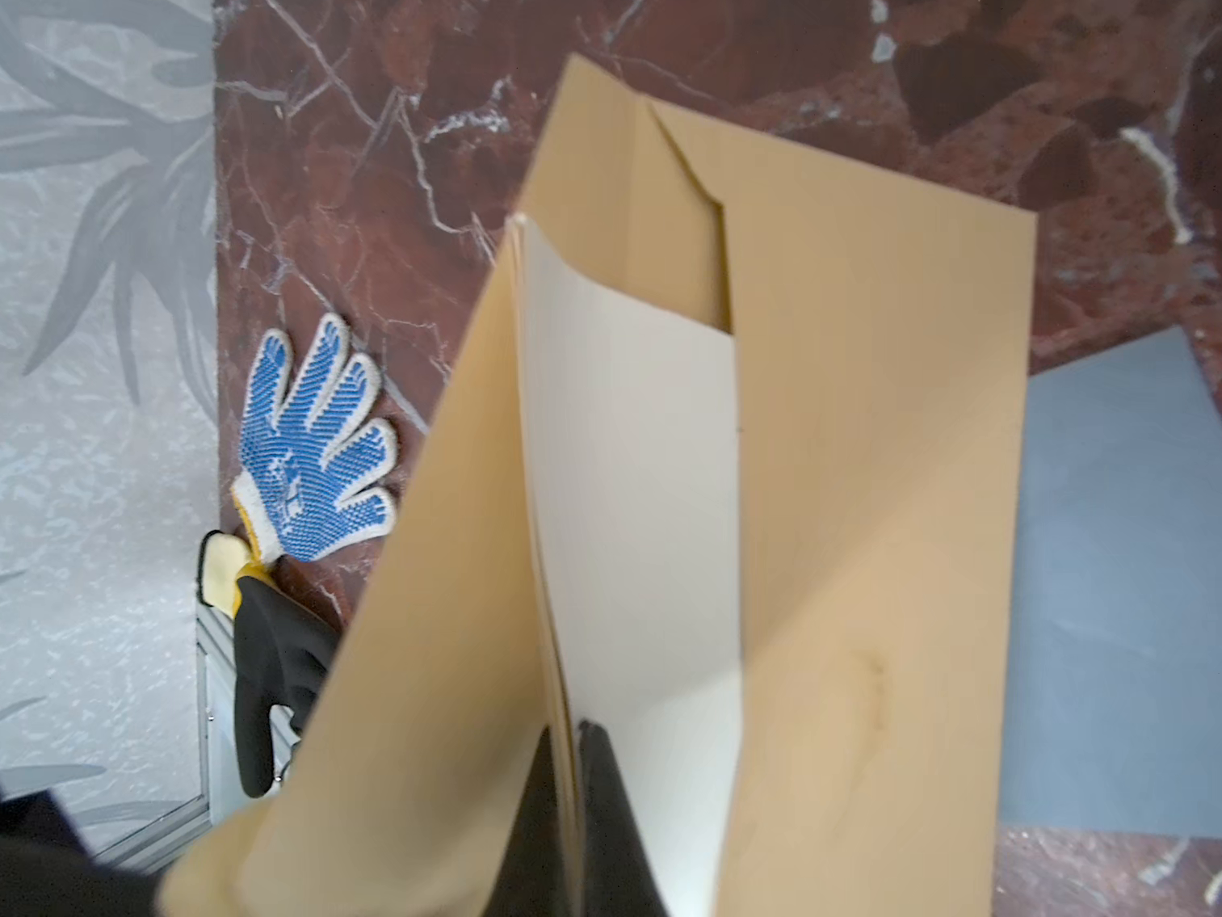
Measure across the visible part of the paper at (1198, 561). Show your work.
Actual span ≈ 10.0 cm
Edges: (1180, 836), (1209, 397)
Span in the image = sqrt((1209 - 1180)^2 + (836 - 397)^2) = 440 px
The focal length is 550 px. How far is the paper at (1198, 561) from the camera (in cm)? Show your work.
Distance = focal length * actual span / span in the image = 550 * 10.0 / 440 = 12.5 cm
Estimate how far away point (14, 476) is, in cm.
42.6
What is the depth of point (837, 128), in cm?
15.8
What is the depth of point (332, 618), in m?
0.39
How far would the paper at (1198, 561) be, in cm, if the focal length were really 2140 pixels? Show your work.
Distance = focal length * actual span / span in the image = 2140 * 10.0 / 440 = 48.6 cm
